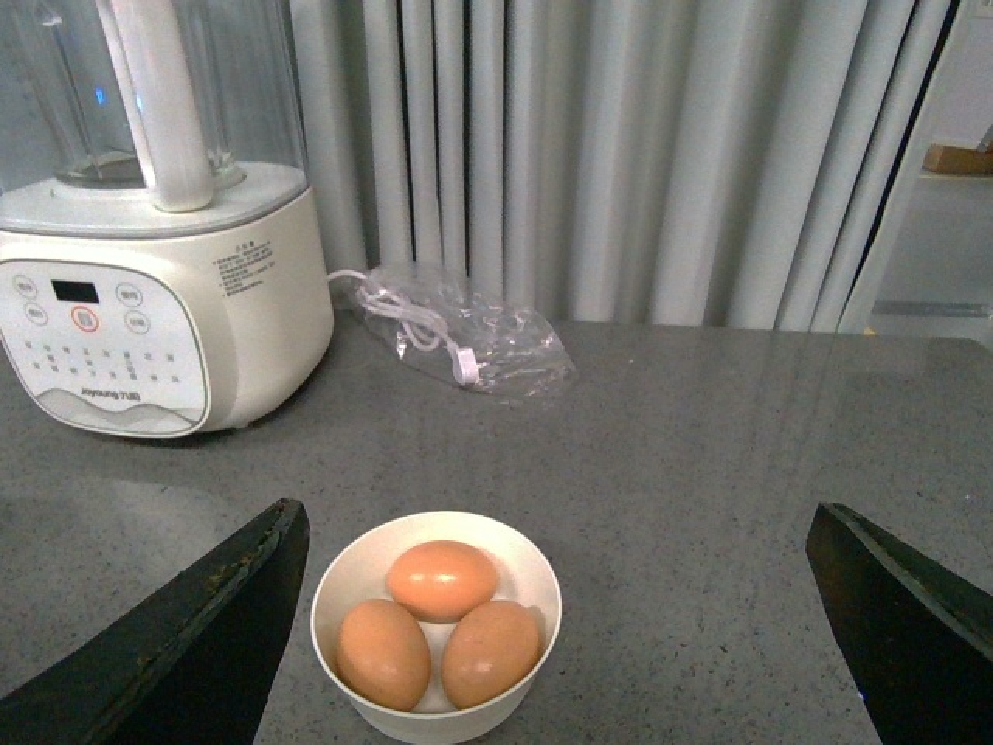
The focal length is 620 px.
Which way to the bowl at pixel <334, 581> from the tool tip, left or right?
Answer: left
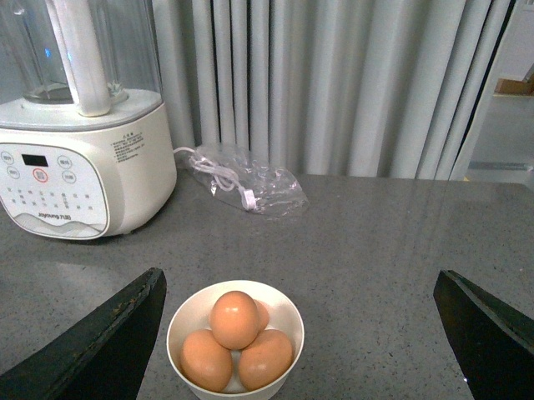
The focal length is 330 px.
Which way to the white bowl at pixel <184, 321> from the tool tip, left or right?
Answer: left
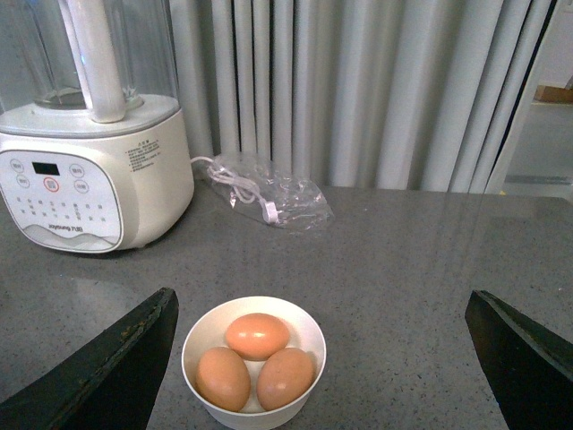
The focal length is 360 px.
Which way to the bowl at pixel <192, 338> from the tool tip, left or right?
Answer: left
